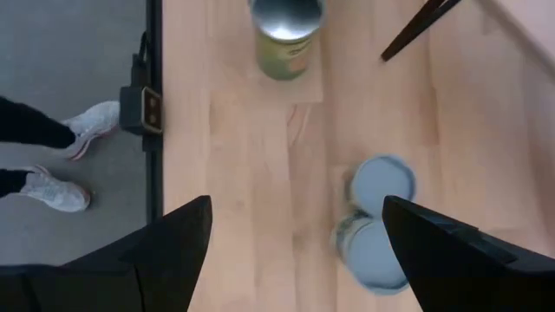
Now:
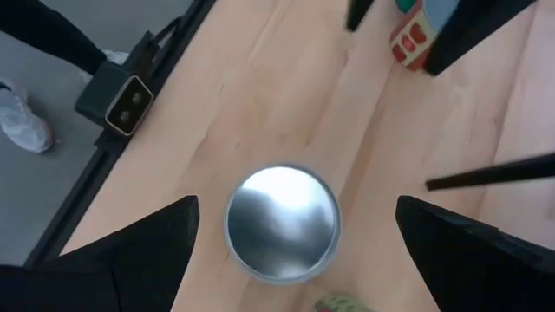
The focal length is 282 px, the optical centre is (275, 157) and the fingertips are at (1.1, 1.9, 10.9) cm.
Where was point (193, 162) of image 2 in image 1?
[213, 128]
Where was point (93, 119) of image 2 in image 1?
[134, 131]
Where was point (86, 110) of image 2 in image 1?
[129, 125]
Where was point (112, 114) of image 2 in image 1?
[146, 119]
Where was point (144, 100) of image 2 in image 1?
[158, 103]
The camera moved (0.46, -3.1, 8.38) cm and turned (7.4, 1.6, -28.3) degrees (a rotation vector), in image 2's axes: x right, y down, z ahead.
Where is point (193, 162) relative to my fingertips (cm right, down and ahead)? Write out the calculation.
Match in image 1: (213, 128)
Lens distortion: small
Without the rotation = (213, 128) rotated by (-7.4, -1.6, 28.3) degrees = (218, 135)
Disparity in y = 135 − 162 = -27 px
Pixels from centre = 135 − 157 = -22 px
Depth = (focal length × move down − pixels from centre × move ahead) / disparity = (282 × (-3.1) − (-22) × 8.38) / (-27) = (-874.2 − (-184.36)) / (-27) = -689.84 / (-27) = 25.5 cm
Right of the camera = (x − centre x) × depth / focal length = (193 − 275) × 25.5 / 282 = -7.4 cm
Down from the camera = (y − centre y) × depth / focal length = (162 − 157) × 25.5 / 282 = 0.5 cm
Offset = (right, down, depth) − fingertips = (-7.4, 0.5, 25.5) − (1.1, 1.9, 10.9) = (-8.5, -1.4, 14.6) cm
Between the fingers? no
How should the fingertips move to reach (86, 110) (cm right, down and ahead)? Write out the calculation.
Match in image 1: (129, 125)
Lens distortion: small
Without the rotation = (129, 125) rotated by (-7.4, -1.6, 28.3) degrees = (146, 93)
Disparity in x = 146 − 86 = 60 px
Pixels from centre = 146 − 275 = -129 px
Depth = (focal length × move right − pixels from centre × move ahead) / disparity = (282 × 0.46 − (-129) × 8.38) / 60 = (129.72 − (-1081.02)) / 60 = 1210.74 / 60 = 20.2 cm
Right of the camera ≈ -13.7 cm
Down from the camera ≈ -3.4 cm
Offset = (right, down, depth) − fingertips = (-13.7, -3.4, 20.2) − (1.1, 1.9, 10.9) = (-14.8, -5.3, 9.3) cm
Between the fingers? no
